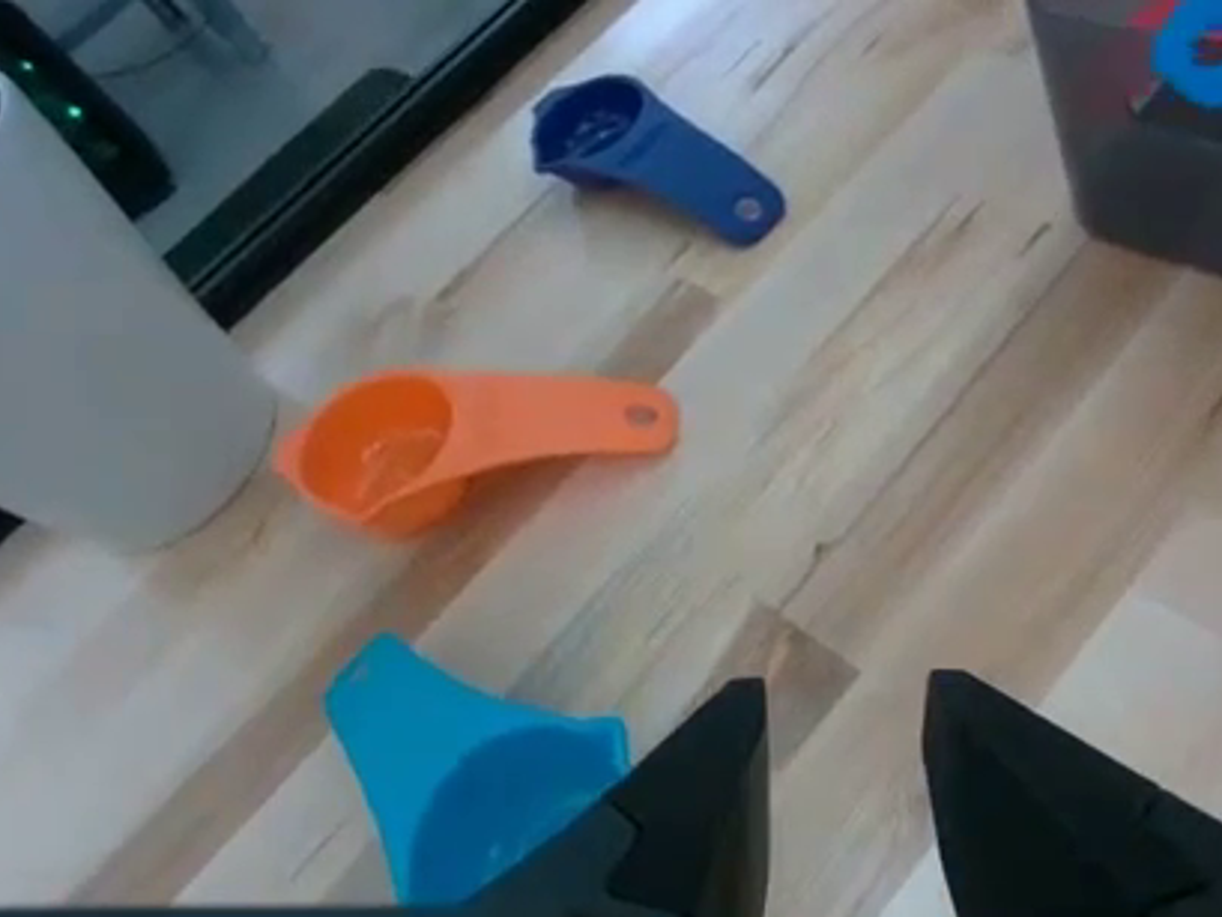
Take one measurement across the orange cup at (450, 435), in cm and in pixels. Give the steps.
True span: about 11.5 cm
Edges: (296, 487), (616, 380)
Span in pixels = sqrt((616 - 296)^2 + (487 - 380)^2) = 337 px
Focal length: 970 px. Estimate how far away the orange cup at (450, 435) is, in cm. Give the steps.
Distance = focal length * true span / span in pixels = 970 * 11.5 / 337 = 33.1 cm
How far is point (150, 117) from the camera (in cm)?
263.9
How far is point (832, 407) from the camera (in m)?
0.32
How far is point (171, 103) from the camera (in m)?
2.65
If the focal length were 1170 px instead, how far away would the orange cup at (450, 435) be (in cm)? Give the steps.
Distance = focal length * true span / span in pixels = 1170 * 11.5 / 337 = 39.9 cm
